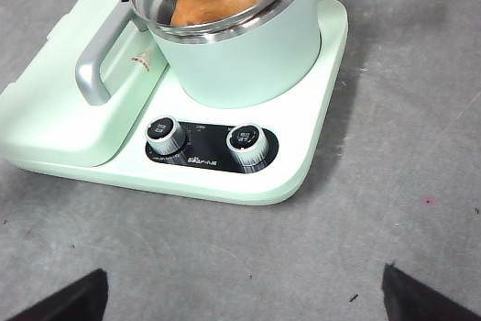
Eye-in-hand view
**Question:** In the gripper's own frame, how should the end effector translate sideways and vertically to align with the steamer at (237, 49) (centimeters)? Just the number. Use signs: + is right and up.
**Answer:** (-0.6, 5.0)

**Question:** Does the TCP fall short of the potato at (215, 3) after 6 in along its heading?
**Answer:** yep

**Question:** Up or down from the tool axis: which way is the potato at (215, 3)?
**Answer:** up

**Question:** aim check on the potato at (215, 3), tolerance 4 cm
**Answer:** nope

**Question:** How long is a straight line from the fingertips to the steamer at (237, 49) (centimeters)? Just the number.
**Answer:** 25.8

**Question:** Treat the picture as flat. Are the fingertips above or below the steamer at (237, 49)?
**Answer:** below

